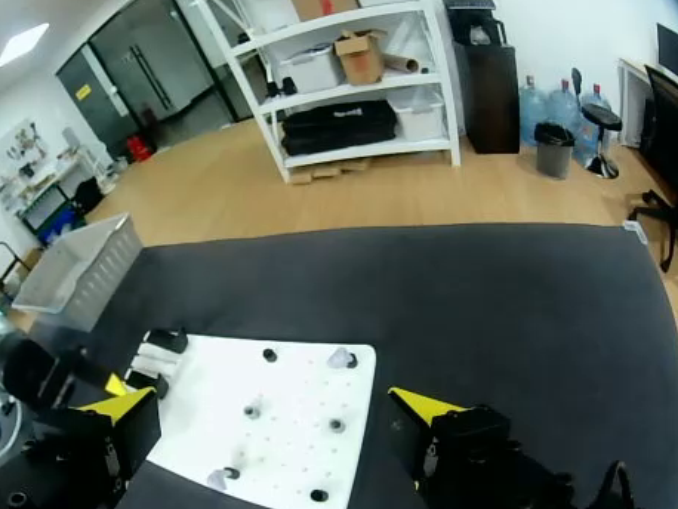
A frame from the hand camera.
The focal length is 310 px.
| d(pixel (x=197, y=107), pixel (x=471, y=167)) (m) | 3.45 |
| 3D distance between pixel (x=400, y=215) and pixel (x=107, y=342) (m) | 1.44 |
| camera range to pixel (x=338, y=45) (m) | 1.32 |
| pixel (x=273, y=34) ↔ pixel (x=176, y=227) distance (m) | 1.52 |
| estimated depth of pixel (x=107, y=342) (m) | 0.37 |
